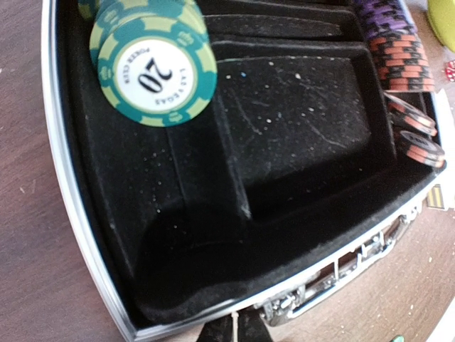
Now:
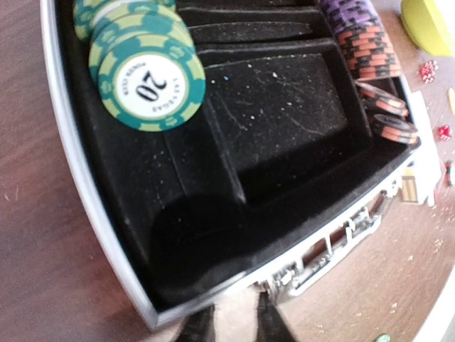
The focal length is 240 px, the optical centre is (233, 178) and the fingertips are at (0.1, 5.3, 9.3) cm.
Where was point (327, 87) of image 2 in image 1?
[353, 96]
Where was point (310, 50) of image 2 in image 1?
[338, 54]
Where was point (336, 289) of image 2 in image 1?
[359, 290]
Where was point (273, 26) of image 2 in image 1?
[300, 23]
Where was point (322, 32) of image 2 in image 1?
[353, 35]
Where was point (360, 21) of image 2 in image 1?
[395, 27]
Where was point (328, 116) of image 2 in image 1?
[352, 127]
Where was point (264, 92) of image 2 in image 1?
[284, 94]
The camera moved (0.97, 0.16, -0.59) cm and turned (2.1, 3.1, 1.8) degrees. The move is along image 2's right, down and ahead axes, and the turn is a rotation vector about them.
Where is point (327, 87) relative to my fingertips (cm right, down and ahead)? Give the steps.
Same point in image 1: (353, 96)
Lens distortion: too large to triangulate
Estimated depth ≈ 13.6 cm
Right of the camera ≈ 5.9 cm
Down from the camera ≈ -5.7 cm
Offset = (right, down, depth) − fingertips = (5.9, -5.7, 13.6) − (0.1, 5.3, 9.3) = (5.8, -11.0, 4.3) cm
Would the fingertips close on that exact spot? no
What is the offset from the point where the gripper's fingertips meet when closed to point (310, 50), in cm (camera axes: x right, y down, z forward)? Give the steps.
Same point in image 1: (338, 54)
Lens distortion: too large to triangulate
Estimated depth ≈ 12.7 cm
Right of the camera ≈ 4.7 cm
Down from the camera ≈ -7.7 cm
Offset = (right, down, depth) − fingertips = (4.7, -7.7, 12.7) − (0.1, 5.3, 9.3) = (4.6, -13.0, 3.4) cm
Would the fingertips close on that exact spot? no
